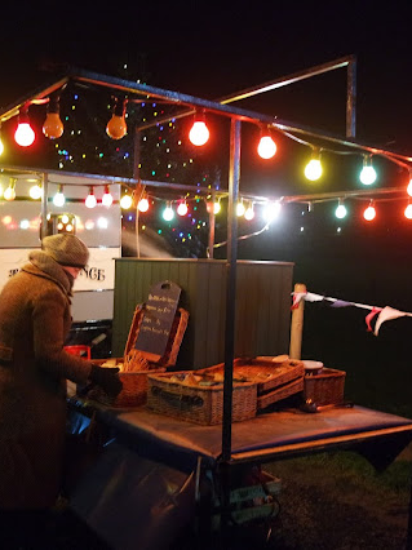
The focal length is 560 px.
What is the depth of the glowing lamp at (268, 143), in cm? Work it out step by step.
Edges: (267, 131), (267, 159)
Physical size ~ 19.5 cm
Apparent size = 159 - 131 = 28 px
Depth = focal length * physical size / apparent size = 560 * 19.5 / 28 = 390.0 cm
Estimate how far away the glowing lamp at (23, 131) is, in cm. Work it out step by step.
Edges: (26, 114), (26, 147)
Physical size ~ 21.2 cm
Apparent size = 147 - 114 = 33 px
Depth = focal length * physical size / apparent size = 560 * 21.2 / 33 = 359.8 cm
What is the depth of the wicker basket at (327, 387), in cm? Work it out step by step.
Edges: (304, 386), (344, 386)
Physical size ~ 31.9 cm
Apparent size = 344 - 304 = 40 px
Depth = focal length * physical size / apparent size = 560 * 31.9 / 40 = 446.6 cm
